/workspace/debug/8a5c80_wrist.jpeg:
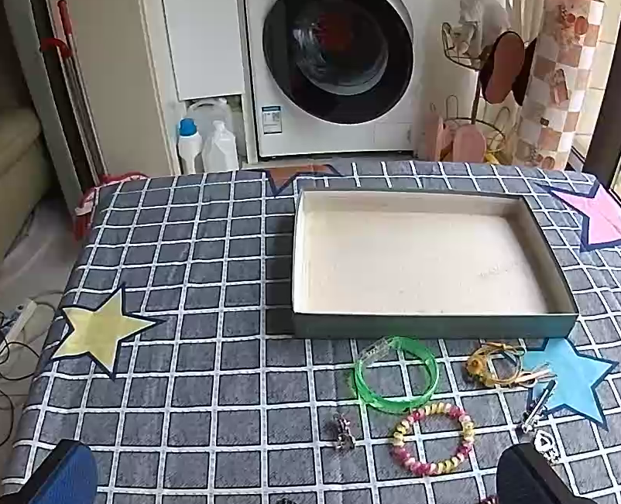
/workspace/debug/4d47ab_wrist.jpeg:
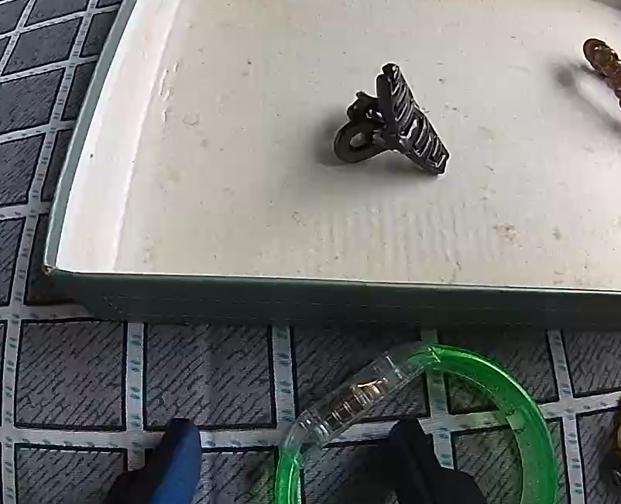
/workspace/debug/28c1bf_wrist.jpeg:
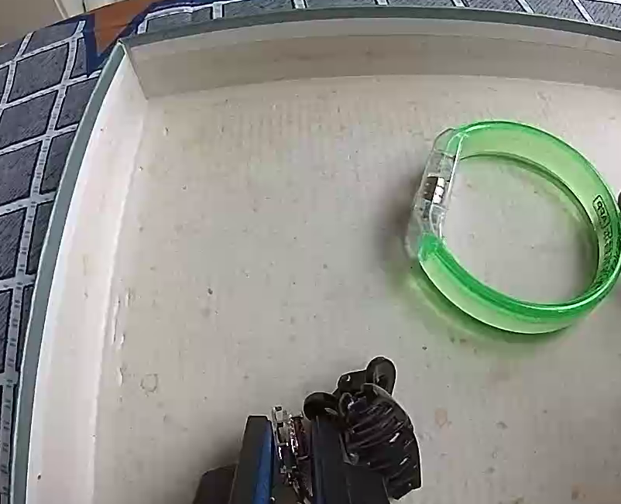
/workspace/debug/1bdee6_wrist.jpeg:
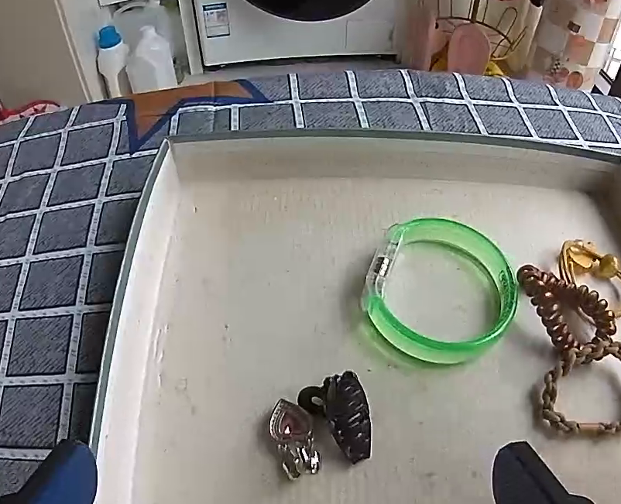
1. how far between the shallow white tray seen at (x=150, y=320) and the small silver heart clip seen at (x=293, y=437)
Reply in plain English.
Straight line: 91 millimetres.
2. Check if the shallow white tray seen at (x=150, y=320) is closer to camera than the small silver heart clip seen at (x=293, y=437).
nope
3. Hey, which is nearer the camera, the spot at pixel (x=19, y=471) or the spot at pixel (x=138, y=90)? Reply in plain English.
Should be the spot at pixel (x=19, y=471).
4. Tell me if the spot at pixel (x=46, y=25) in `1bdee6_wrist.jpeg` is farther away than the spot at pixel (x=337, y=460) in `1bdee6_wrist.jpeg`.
yep
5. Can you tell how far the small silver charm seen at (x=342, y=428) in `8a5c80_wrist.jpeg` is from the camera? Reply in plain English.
Somewhere near 374 millimetres.
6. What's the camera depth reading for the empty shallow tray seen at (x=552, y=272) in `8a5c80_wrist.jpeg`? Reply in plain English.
Around 493 millimetres.
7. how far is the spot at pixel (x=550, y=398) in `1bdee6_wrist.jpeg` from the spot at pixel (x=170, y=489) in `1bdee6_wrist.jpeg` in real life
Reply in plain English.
About 172 millimetres, straight-line.
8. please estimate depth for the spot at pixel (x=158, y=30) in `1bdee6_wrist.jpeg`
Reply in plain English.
That's 1199 millimetres.
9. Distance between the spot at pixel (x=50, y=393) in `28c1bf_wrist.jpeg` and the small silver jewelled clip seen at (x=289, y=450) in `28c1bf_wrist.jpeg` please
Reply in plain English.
Straight line: 68 millimetres.
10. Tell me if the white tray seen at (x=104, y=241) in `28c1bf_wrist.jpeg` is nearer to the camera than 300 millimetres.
yep
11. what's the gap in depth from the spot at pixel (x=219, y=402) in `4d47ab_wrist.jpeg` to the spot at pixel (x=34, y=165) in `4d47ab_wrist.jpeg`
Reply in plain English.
Looks like 34 millimetres.
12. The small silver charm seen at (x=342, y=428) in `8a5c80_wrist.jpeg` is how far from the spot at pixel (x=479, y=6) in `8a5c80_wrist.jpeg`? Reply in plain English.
~1409 millimetres
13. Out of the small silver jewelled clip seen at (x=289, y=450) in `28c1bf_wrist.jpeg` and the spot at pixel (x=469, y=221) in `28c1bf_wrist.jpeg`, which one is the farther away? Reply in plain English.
The spot at pixel (x=469, y=221) in `28c1bf_wrist.jpeg` is deeper.
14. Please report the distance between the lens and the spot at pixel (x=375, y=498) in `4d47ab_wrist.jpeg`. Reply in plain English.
I'd estimate 115 millimetres.
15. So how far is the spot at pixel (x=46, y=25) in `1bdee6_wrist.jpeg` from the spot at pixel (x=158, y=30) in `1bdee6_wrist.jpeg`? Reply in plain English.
Best guess: 398 millimetres.
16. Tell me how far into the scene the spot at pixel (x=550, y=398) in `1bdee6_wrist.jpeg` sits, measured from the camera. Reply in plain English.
It's roughly 190 millimetres from the lens.
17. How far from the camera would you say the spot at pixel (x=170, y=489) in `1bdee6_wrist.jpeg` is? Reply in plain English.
Somewhere near 173 millimetres.
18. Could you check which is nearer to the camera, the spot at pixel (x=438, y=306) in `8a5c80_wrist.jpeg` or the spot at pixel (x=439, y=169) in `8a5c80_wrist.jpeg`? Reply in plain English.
The nearer one is the spot at pixel (x=438, y=306) in `8a5c80_wrist.jpeg`.
